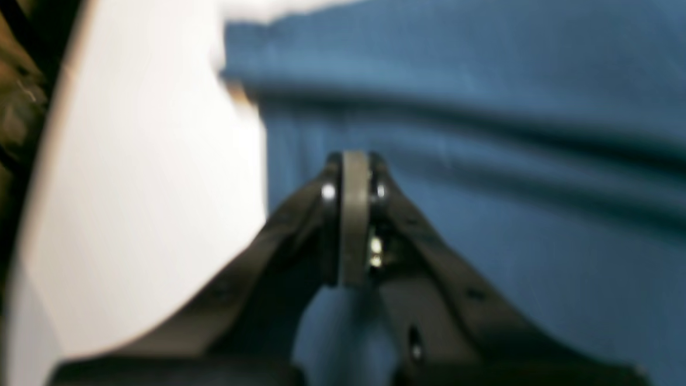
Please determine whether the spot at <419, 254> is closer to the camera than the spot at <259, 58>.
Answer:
yes
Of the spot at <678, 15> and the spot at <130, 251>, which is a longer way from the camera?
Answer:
the spot at <130, 251>
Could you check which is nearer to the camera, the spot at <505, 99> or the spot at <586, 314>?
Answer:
the spot at <586, 314>
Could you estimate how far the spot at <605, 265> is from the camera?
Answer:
132 millimetres
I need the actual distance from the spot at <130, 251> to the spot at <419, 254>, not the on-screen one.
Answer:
212 millimetres
